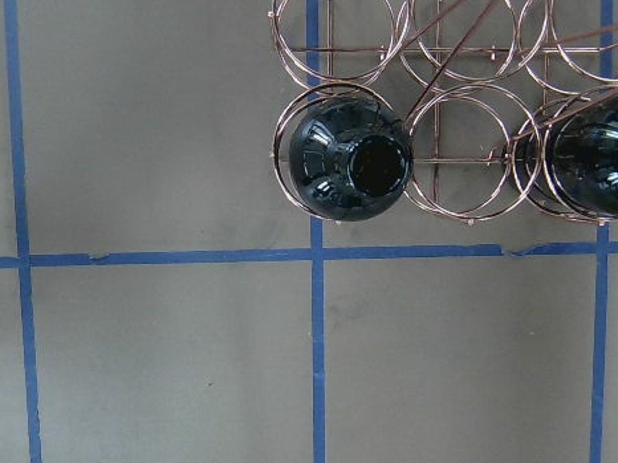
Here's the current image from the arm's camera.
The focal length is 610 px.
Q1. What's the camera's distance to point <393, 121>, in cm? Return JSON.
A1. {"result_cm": 34.0}

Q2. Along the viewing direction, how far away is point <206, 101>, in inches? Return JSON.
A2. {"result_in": 19.5}

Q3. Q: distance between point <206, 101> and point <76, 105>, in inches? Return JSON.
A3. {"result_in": 4.1}

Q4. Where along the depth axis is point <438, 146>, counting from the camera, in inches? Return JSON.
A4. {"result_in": 19.7}

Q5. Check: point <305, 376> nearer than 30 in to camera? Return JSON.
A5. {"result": true}

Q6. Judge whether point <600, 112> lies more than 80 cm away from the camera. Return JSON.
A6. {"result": false}

